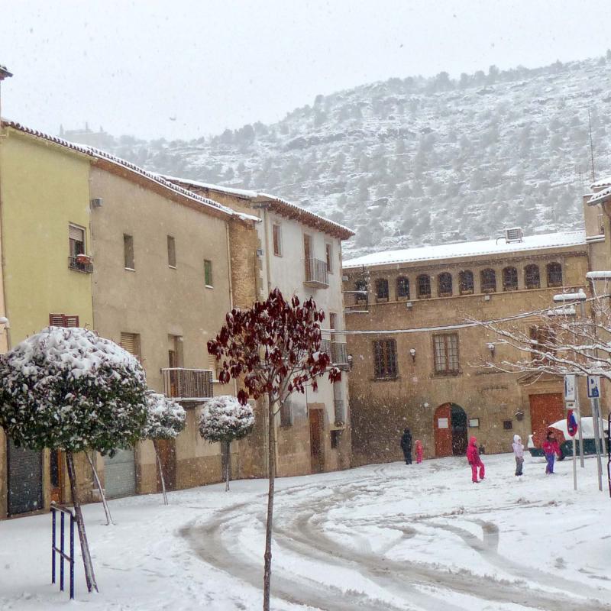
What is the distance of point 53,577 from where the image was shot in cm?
1320

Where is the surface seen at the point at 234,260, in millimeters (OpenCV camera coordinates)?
(-2642, -1681, 38438)

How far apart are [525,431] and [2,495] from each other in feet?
96.3

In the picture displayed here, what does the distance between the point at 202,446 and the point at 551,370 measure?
48.2 ft

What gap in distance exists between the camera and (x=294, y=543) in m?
17.5

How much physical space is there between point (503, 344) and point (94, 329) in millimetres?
23446

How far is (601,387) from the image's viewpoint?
44750mm

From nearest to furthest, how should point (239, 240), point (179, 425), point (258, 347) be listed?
1. point (258, 347)
2. point (179, 425)
3. point (239, 240)

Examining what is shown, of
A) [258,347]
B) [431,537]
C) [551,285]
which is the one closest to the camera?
[258,347]

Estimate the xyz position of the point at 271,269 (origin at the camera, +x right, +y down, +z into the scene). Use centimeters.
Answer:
(-127, -133, 3897)

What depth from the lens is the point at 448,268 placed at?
4938cm

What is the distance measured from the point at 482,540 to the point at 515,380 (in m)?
31.7

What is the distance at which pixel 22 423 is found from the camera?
13.1 m

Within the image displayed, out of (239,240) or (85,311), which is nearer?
(85,311)

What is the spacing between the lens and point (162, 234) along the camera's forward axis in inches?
1307

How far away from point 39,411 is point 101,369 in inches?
37.0

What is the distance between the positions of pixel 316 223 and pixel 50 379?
31.4 meters

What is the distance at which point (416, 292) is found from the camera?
49.9 metres

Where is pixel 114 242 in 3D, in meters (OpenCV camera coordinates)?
(-5.47, -1.81, 29.84)

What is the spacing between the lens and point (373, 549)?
1647cm

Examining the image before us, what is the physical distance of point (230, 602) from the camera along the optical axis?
1198cm

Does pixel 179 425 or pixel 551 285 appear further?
pixel 551 285

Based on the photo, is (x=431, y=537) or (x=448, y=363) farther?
(x=448, y=363)
